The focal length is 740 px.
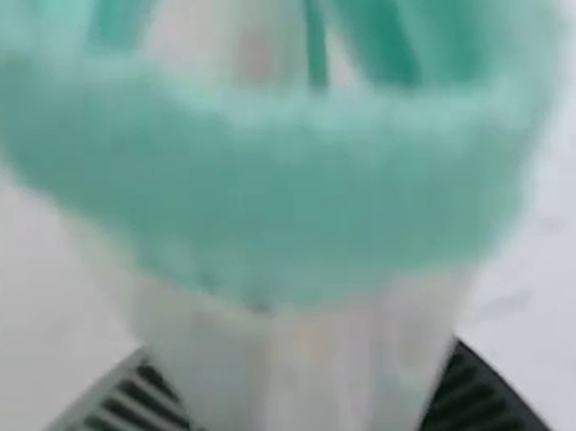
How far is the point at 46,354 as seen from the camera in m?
0.282

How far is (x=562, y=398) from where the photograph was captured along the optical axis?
229 millimetres

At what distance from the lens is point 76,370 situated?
275mm

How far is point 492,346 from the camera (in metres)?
0.243

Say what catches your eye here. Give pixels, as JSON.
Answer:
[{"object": "pouch", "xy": [255, 171]}]

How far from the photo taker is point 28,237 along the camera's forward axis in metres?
0.313

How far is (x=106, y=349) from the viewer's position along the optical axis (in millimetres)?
276

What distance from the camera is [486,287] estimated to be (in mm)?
254
